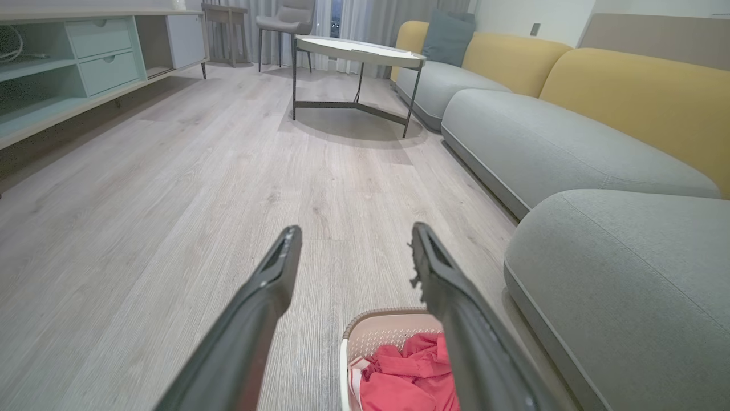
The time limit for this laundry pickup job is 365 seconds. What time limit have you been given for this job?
365 seconds
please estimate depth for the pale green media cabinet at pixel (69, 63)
3.3 feet
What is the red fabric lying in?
A light-coloured basket
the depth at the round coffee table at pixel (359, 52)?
4.9 feet
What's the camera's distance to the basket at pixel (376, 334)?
1.7 feet
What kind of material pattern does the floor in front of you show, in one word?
Woodgrain
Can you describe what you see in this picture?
Two dark gripper fingers reach over a basket of red fabric on a living room floor, with a grey and yellow sofa on the right, a table ahead and a cabinet on the left.
